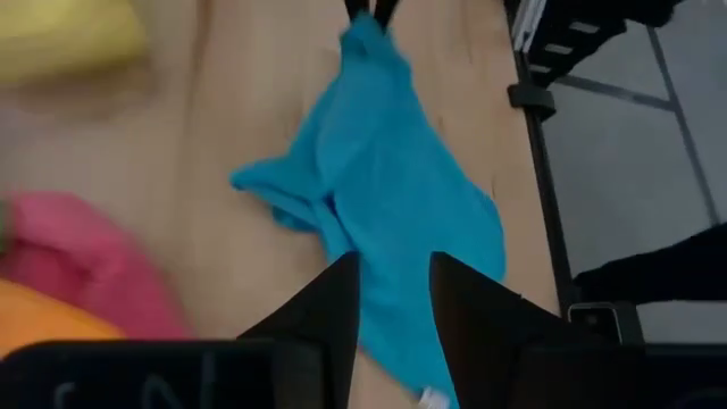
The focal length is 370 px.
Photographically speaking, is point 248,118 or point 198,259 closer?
point 198,259

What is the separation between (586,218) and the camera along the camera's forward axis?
147.5cm

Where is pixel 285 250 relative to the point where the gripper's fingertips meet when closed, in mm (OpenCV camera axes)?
(-71, 13, 168)

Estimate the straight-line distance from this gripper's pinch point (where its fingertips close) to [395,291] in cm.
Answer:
18.1

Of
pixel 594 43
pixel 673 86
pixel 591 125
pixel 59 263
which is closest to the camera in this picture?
pixel 59 263

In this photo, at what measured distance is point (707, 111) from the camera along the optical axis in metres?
1.966

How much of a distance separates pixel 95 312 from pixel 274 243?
11.4 centimetres

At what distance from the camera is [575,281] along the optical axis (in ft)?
1.179

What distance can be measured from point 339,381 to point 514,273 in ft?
0.985

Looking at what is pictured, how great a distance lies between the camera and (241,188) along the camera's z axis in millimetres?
275

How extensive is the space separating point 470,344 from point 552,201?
13.63 inches

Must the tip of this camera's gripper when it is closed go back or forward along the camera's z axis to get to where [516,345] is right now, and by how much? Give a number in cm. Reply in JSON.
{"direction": "back", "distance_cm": 5.1}

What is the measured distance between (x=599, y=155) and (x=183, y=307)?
180.9cm

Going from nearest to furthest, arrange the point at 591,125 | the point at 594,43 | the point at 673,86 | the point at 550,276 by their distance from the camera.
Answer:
the point at 550,276
the point at 594,43
the point at 591,125
the point at 673,86

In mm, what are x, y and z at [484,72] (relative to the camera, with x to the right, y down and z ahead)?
(129, -148, 399)

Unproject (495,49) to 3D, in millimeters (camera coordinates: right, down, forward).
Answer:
(147, -180, 416)

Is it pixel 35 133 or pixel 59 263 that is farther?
pixel 35 133

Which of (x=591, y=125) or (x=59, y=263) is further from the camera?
(x=591, y=125)

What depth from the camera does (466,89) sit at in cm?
38.4

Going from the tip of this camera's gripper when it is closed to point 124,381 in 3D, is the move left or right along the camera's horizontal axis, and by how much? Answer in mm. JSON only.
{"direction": "left", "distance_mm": 33}

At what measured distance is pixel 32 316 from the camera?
174 millimetres

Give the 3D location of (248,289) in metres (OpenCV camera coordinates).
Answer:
(-0.084, 0.058, 0.261)

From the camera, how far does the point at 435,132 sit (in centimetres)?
35.0

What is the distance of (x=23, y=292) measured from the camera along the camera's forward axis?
0.573 feet

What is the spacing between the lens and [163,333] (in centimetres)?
21.9

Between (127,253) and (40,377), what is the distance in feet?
0.723

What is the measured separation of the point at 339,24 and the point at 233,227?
0.739ft
